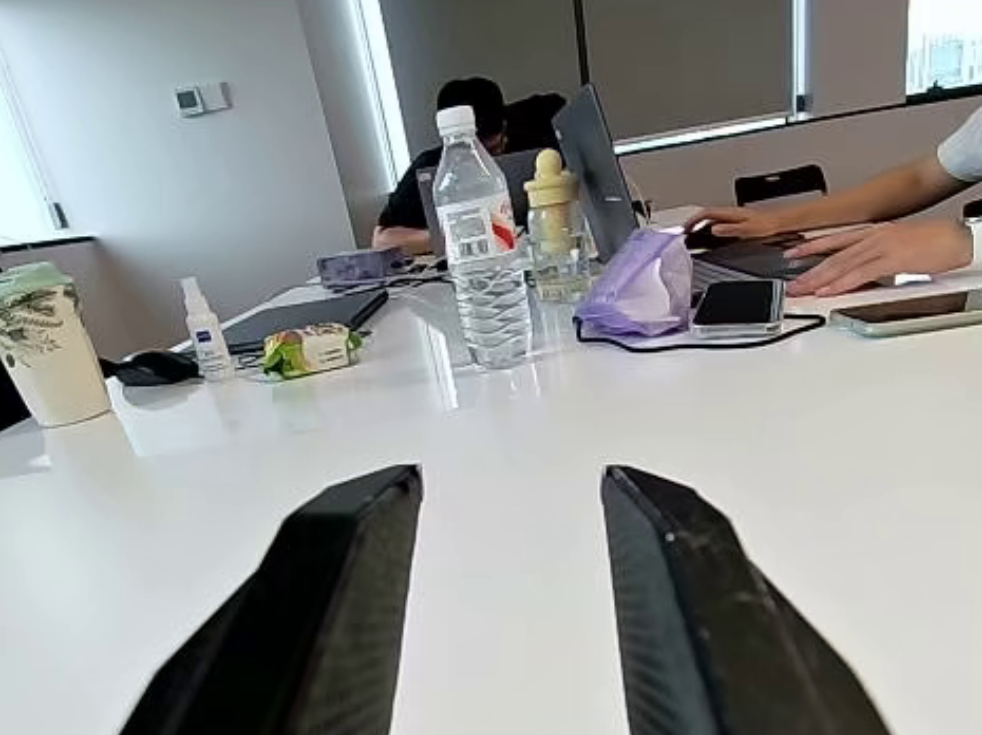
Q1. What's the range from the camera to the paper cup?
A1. 59.9 centimetres

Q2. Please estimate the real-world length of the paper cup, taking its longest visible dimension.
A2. 15.7 centimetres

